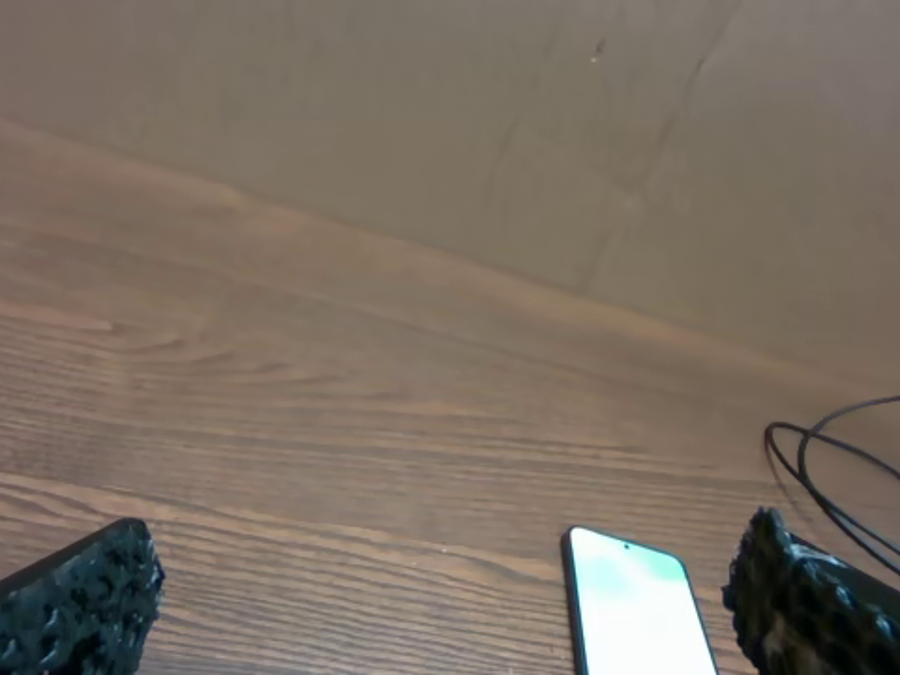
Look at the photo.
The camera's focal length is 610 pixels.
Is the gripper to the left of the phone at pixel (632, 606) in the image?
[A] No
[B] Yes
B

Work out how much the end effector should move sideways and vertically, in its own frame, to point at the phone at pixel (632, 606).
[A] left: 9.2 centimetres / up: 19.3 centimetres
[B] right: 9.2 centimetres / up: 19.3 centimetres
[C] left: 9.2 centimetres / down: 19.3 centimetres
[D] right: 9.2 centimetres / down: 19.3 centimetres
D

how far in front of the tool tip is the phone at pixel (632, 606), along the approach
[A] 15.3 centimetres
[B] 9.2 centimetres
A

